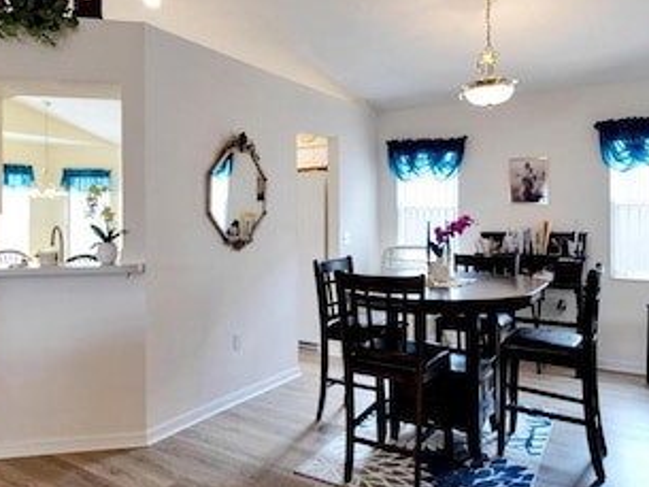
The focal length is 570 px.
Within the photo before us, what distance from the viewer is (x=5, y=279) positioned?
9.63 ft

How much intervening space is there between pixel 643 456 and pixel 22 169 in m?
7.25

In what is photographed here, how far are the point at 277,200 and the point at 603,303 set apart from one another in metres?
2.92

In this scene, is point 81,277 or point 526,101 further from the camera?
point 526,101

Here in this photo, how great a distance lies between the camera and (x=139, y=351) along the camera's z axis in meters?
3.21

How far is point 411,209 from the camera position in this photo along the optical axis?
588cm

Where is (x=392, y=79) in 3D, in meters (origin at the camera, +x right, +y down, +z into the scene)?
(0.60, -1.50, 5.07)

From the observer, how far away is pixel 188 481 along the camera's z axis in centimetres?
281

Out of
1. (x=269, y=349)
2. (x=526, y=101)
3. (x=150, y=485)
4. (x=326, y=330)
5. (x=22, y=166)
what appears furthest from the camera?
(x=22, y=166)

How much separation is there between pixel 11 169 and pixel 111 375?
5.17 metres

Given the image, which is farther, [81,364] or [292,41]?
[292,41]

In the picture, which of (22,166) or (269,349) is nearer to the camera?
(269,349)

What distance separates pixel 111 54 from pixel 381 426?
8.31 ft

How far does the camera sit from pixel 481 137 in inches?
213

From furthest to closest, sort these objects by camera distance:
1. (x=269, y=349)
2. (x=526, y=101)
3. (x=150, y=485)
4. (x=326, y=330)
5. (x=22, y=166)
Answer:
(x=22, y=166), (x=526, y=101), (x=269, y=349), (x=326, y=330), (x=150, y=485)

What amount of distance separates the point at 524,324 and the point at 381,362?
1842 millimetres

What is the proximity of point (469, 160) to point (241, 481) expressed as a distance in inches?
148

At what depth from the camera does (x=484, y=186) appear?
5.44 meters

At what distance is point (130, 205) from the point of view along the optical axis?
123 inches

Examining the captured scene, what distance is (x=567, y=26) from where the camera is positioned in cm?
391

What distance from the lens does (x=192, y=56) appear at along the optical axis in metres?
3.41

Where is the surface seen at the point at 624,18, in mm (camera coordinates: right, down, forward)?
(1944, -1491, 3761)

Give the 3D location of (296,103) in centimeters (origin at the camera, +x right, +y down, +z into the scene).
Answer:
(-24, -115, 449)
